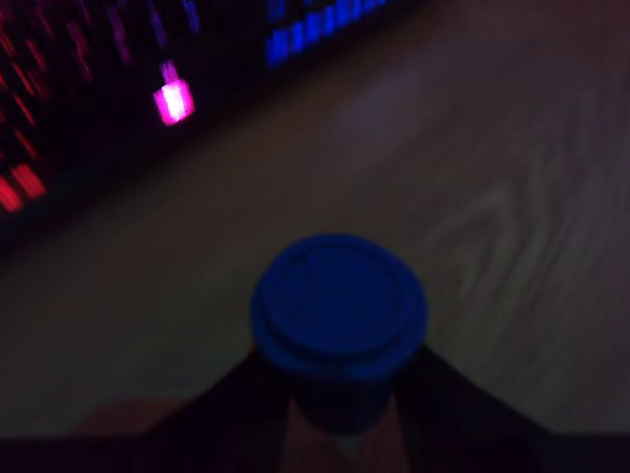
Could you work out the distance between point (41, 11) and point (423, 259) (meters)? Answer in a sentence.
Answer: The direct distance between point (41, 11) and point (423, 259) works out to 0.21 m.
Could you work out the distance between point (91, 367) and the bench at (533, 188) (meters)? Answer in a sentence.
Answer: The direct distance between point (91, 367) and the bench at (533, 188) works out to 0.19 m.
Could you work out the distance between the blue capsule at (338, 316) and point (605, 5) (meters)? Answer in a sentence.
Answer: The direct distance between the blue capsule at (338, 316) and point (605, 5) works out to 0.34 m.
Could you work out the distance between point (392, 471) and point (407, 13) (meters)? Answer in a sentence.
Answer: The direct distance between point (392, 471) and point (407, 13) works out to 0.28 m.
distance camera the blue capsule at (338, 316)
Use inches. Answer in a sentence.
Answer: The depth of the blue capsule at (338, 316) is 4 in.
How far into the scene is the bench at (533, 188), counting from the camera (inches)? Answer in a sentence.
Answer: Looking through the camera, the bench at (533, 188) is about 8 in away.
